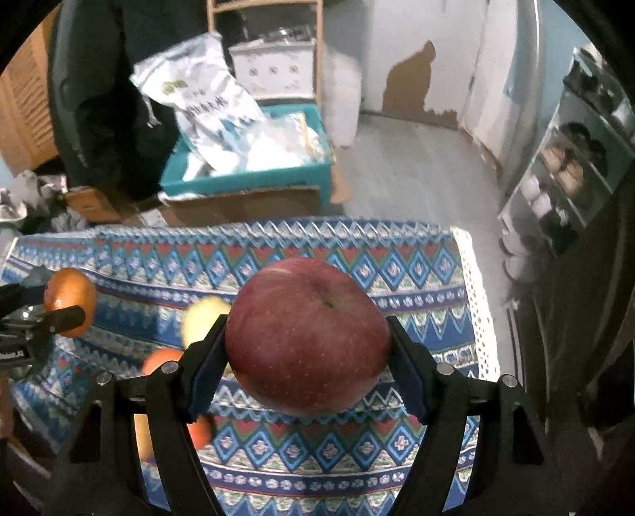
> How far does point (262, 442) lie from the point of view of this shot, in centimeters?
Roughly 19.4 centimeters from the viewpoint.
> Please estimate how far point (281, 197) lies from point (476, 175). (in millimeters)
approx 1127 millimeters
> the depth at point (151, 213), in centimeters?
Estimated at 64.9 centimeters.
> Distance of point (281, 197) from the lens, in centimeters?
Around 48.4 centimeters.
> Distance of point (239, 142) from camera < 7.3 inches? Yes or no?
No
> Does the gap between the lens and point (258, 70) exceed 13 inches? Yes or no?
Yes
